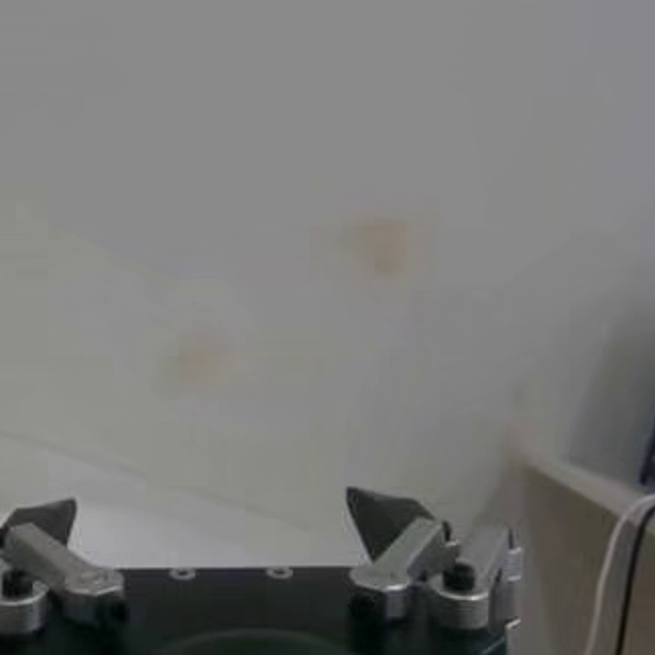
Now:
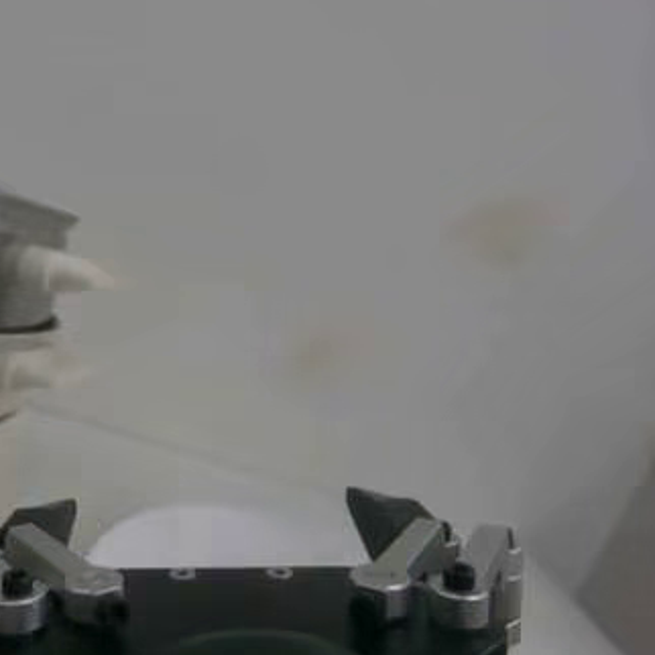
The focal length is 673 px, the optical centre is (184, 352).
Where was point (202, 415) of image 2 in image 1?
[83, 414]
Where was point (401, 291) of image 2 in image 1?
[284, 297]
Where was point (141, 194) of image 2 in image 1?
[28, 185]
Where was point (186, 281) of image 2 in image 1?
[71, 277]
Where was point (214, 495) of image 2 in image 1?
[90, 494]
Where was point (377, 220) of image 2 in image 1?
[263, 226]
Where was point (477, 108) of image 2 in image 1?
[359, 125]
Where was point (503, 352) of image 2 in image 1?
[376, 360]
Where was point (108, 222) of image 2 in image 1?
out of view
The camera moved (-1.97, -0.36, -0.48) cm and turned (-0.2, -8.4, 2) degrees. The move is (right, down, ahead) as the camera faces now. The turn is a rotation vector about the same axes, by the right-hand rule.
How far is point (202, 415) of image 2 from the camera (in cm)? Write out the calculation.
In image 1: (83, 414)
Lens distortion: small
Without the rotation = (83, 414) rotated by (0.2, 8.4, -2) degrees = (185, 413)
Shift in x = 185 - 202 = -17 px
Pixels from centre = 185 - 184 = 1 px
Depth = (focal length × move right - pixels from centre × move ahead) / shift = (673 × (-1.97) - 1 × (-0.48)) / (-17) = (-1325.81 - (-0.48)) / (-17) = -1325.33 / (-17) = 78.0 cm
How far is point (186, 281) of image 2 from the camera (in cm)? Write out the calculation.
In image 1: (71, 277)
Lens distortion: small
Without the rotation = (71, 277) rotated by (0.2, 8.4, -2) degrees = (168, 278)
Shift in x = 168 - 186 = -18 px
Pixels from centre = 168 - 184 = -16 px
Depth = (focal length × move right - pixels from centre × move ahead) / shift = (673 × (-1.97) - (-16) × (-0.48)) / (-18) = (-1325.81 - 7.68) / (-18) = -1333.49 / (-18) = 74.1 cm
